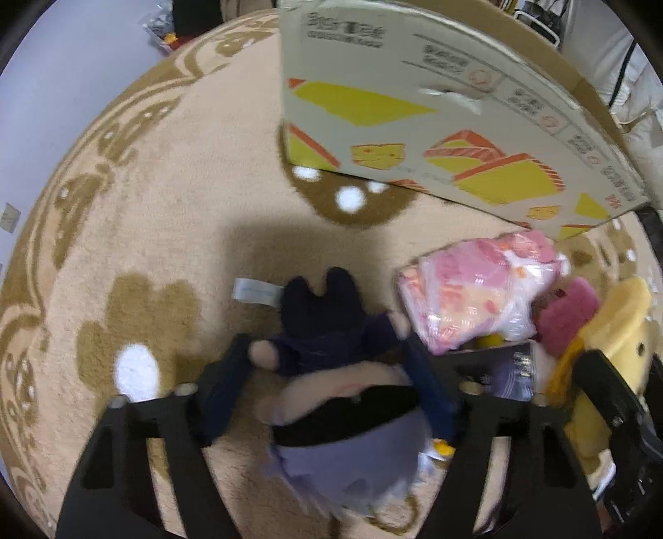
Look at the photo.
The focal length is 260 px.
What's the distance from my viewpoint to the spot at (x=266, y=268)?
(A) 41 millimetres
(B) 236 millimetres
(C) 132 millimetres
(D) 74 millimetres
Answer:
C
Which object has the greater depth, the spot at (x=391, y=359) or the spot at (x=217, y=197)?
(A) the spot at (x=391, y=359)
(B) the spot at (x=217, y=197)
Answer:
B
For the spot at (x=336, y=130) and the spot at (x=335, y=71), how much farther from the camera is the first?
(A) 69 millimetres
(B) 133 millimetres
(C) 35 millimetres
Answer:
C
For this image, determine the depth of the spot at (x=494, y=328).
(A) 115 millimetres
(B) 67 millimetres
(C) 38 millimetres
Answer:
A
